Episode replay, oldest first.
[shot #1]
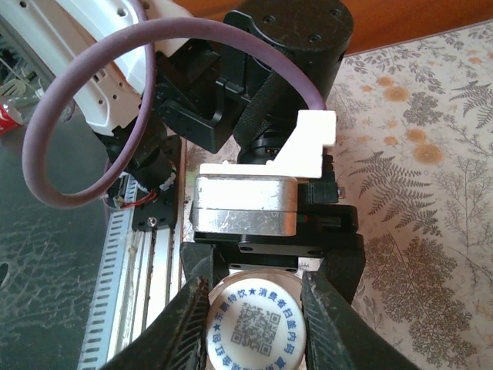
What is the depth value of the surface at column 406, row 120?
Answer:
About 498 mm.
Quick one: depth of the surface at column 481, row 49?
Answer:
About 560 mm.
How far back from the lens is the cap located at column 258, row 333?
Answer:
About 86 mm.
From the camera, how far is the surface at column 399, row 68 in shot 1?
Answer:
About 577 mm.
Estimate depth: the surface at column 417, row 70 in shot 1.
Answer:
About 564 mm.
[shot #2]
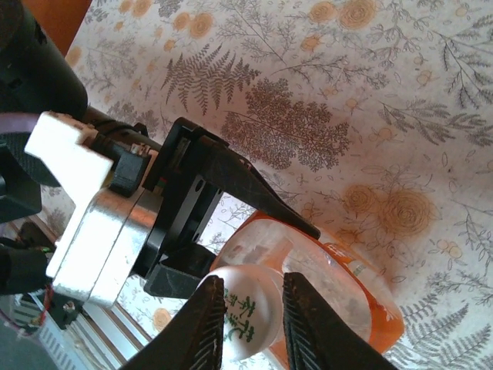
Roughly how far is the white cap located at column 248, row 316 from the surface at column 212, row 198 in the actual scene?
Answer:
About 123 mm.
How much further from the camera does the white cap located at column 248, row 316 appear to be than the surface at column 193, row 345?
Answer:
About 38 mm.
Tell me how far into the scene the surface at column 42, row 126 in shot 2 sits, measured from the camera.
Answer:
About 104 mm.
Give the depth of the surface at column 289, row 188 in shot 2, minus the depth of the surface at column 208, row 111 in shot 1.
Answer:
80 mm.
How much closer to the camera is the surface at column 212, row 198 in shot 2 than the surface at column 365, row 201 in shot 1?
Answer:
215 mm.
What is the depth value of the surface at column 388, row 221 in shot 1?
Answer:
About 401 mm.
